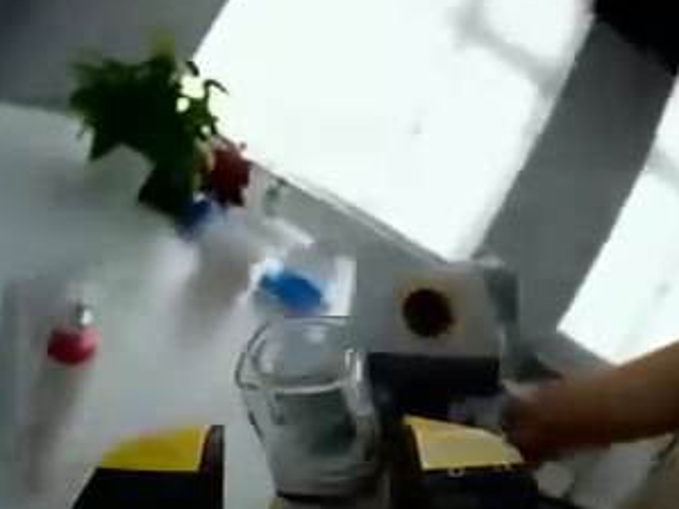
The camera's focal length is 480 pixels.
**Question:** Say whether the potted green plant at (157, 126) is located less than 0.7 m from the camera that shot this.
**Answer:** No.

**Question:** How do point (3, 341) and point (548, 305) compare, which is closer to the camera?
**Answer:** point (3, 341)

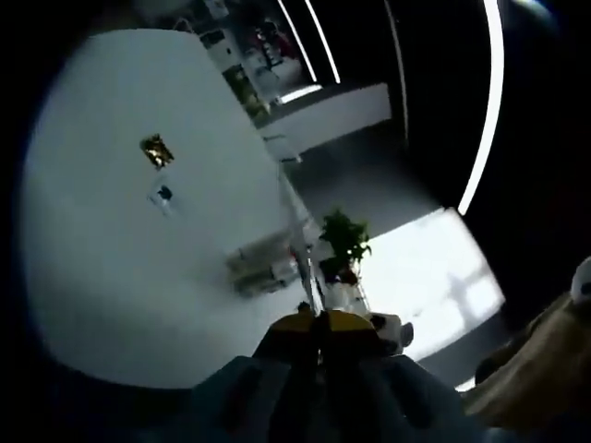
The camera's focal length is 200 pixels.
**Question:** Say whether the green potted plant at (344, 245) is located less than 1.4 m from the camera that shot this.
**Answer:** Yes.

**Question:** How do point (411, 271) and the bottles at (263, 268) compare, which is closer to the camera?
**Answer:** bottles at (263, 268)

